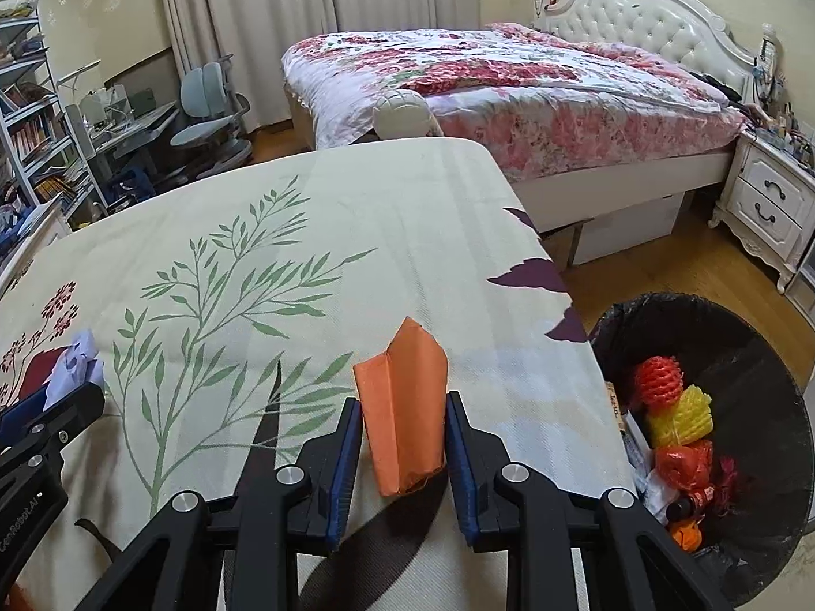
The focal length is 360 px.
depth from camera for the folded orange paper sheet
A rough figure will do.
0.11 m

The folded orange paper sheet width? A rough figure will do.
0.03 m

